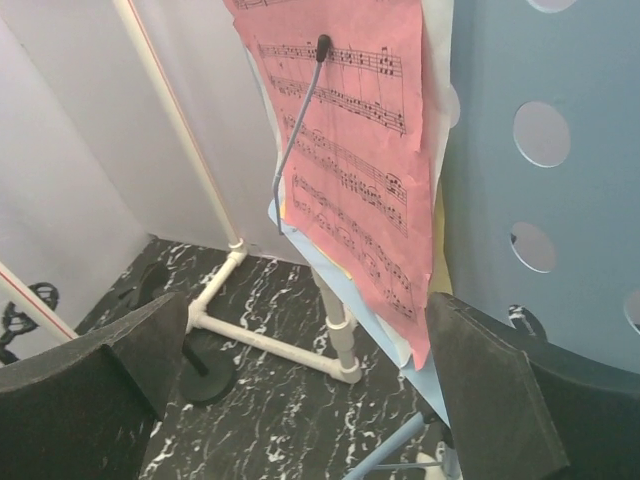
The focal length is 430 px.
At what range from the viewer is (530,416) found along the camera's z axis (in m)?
0.080

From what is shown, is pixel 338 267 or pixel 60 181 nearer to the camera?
pixel 338 267

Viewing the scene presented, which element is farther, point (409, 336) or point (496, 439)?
point (409, 336)

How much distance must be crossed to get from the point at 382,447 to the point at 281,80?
390mm

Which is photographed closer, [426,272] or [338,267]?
[426,272]

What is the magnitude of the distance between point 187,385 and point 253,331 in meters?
0.157

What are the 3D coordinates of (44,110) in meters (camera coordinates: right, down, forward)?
(-0.572, -0.269, 0.884)

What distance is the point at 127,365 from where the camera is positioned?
0.327ft

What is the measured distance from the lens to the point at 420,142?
195 mm

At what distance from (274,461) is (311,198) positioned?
1.668ft

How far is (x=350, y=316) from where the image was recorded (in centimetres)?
61.8

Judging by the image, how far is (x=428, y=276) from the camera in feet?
0.711

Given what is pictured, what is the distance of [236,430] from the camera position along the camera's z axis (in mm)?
718

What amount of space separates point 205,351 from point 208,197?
0.309 metres

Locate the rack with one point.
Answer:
[587, 200]

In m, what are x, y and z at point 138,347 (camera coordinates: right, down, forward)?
(-0.045, 0.027, 0.106)

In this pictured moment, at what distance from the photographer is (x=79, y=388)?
0.079 metres

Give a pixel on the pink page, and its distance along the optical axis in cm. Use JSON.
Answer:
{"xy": [357, 150], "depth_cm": 24.8}

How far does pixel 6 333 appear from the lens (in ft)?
2.314
